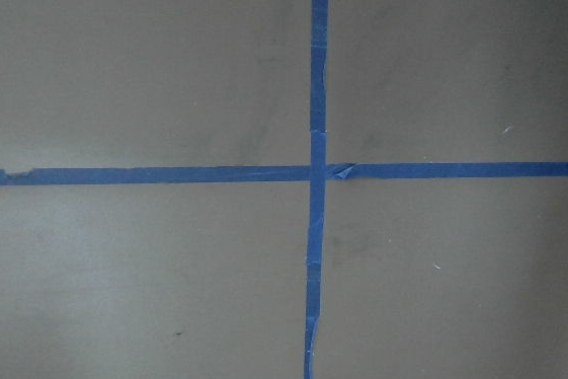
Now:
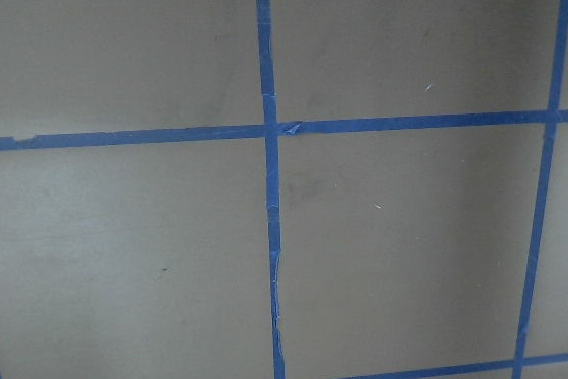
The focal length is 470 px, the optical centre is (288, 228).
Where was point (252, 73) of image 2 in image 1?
[300, 105]
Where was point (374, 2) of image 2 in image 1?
[449, 27]
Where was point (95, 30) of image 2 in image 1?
[113, 45]
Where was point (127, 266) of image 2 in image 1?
[133, 329]
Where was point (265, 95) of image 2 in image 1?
[314, 132]
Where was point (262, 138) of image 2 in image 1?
[307, 182]
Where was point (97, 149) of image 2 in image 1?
[106, 188]
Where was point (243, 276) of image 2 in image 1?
[273, 344]
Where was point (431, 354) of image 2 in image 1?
out of view
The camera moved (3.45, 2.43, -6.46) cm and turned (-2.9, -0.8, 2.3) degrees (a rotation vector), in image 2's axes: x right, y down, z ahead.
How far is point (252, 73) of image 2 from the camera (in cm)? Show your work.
Same point in image 1: (300, 105)
Lens distortion: small
Corrected for the turn = (300, 105) rotated by (2.9, 0.8, -2.3) degrees = (301, 79)
Disparity in x = 301 - 252 = 49 px
Pixels from centre = 301 - 288 = 13 px
Depth = (focal length * move right - pixels from centre * move ahead) / disparity = (470 * 3.45 - 13 * (-6.46)) / 49 = (1621.5 - (-83.98)) / 49 = 1705.48 / 49 = 34.8 cm
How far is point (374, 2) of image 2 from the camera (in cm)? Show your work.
Same point in image 1: (449, 27)
Lens distortion: small
Corrected for the turn = (449, 27) rotated by (2.9, 0.8, -2.3) degrees = (451, -10)
Disparity in x = 451 - 374 = 77 px
Pixels from centre = 451 - 288 = 163 px
Depth = (focal length * move right - pixels from centre * move ahead) / disparity = (470 * 3.45 - 163 * (-6.46)) / 77 = (1621.5 - (-1052.98)) / 77 = 2674.48 / 77 = 34.7 cm
